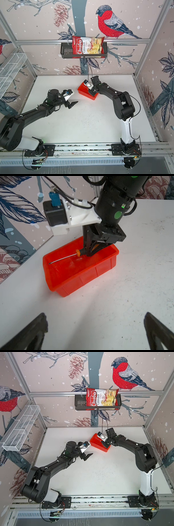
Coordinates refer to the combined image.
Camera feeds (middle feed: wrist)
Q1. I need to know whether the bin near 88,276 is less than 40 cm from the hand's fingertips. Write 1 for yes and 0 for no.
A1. 1

